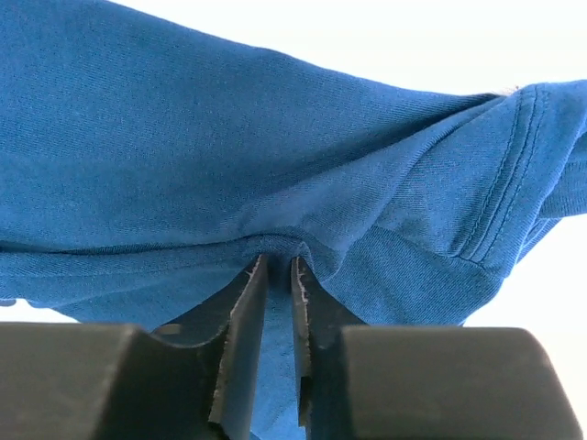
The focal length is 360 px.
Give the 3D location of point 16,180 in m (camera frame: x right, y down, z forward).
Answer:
(-0.096, -0.016, 0.123)

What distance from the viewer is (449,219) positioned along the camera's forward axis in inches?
4.75

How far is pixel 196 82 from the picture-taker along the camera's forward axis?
112 mm

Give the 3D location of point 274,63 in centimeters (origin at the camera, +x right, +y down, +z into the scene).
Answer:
(-0.6, -5.0, 11.2)

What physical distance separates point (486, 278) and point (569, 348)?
0.136m

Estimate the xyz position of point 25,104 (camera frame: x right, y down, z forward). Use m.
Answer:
(-0.085, -0.039, 0.113)

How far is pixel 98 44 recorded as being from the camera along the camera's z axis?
107mm

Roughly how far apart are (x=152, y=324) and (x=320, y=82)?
0.118 m

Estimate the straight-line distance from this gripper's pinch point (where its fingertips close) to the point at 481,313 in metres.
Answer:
0.115

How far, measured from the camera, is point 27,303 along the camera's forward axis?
154 millimetres

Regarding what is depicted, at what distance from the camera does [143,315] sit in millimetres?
151

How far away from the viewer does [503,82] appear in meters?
0.129

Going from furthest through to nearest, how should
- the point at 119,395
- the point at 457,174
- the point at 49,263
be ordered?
the point at 49,263, the point at 457,174, the point at 119,395

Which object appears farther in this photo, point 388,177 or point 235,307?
point 388,177

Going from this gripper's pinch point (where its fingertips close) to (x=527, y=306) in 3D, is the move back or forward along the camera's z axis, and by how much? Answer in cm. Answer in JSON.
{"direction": "forward", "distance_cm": 3.8}

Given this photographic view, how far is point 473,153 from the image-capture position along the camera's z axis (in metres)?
0.110

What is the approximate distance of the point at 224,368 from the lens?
58 millimetres

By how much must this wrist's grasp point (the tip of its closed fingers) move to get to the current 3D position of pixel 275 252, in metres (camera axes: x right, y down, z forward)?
(-0.001, -0.006, -0.007)

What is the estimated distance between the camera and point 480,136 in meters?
0.109

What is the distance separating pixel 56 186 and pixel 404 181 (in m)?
0.120

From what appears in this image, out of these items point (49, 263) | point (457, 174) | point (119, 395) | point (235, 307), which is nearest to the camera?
point (119, 395)

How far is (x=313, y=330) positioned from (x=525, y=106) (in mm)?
94

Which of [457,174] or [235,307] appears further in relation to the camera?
[457,174]

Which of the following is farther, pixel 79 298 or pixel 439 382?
pixel 79 298

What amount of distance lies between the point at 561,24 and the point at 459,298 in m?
0.101

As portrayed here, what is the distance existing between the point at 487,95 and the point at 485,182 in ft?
0.118

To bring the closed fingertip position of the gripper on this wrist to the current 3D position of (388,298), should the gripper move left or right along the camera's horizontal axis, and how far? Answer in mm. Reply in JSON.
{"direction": "right", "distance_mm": 46}
